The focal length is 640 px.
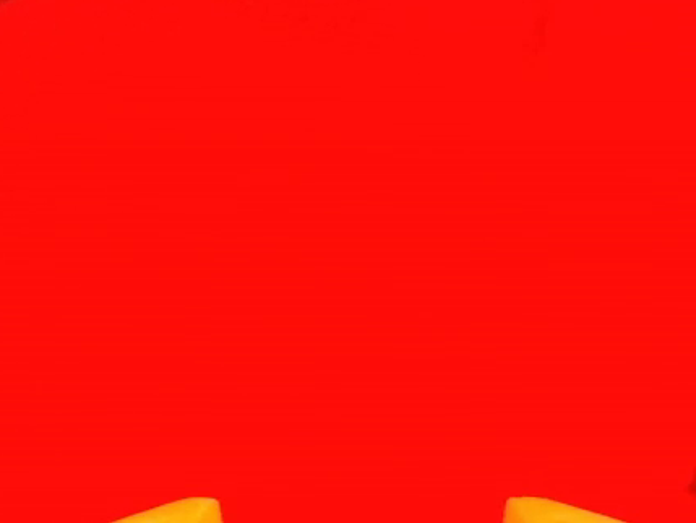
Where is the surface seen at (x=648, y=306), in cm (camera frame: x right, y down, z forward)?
(8.7, 1.3, 18.2)

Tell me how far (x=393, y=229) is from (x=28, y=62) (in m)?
0.097

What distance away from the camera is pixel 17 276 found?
0.159m

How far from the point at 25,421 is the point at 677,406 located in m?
0.186

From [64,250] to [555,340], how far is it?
0.134 m

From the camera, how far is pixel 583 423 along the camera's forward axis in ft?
0.609

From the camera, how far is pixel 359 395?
176 mm

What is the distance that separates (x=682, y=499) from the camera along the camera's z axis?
19.5cm

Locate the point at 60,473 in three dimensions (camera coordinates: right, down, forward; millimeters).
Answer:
(-77, 57, 169)

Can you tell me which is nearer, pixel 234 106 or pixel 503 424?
pixel 234 106

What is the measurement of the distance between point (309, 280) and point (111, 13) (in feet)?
0.261

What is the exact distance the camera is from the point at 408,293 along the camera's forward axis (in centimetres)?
17.3

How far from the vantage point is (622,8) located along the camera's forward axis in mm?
167

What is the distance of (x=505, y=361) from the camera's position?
17.9cm

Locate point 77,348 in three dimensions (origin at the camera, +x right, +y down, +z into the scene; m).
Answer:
(-0.070, 0.022, 0.164)

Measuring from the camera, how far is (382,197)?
0.168 meters

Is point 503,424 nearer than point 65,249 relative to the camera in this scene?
No

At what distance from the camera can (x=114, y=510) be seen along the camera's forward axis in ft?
0.564

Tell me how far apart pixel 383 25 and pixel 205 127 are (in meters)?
0.051

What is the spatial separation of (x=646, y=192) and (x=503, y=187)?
0.042 m
